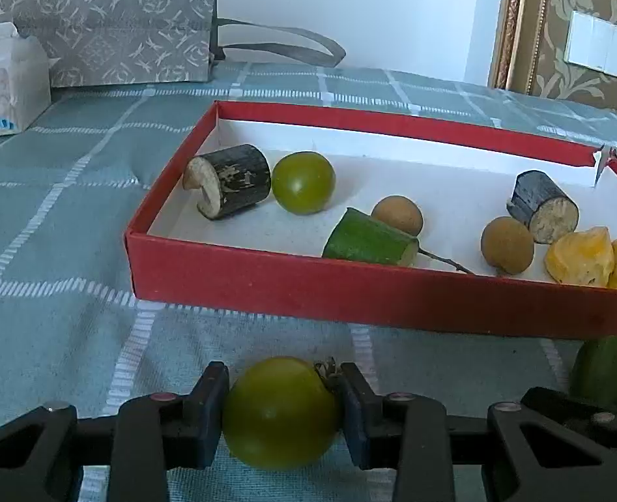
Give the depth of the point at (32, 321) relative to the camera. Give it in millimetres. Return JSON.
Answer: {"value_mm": 185}
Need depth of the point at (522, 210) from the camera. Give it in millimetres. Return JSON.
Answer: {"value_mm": 275}
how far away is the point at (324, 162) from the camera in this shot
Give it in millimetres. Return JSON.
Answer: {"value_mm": 262}
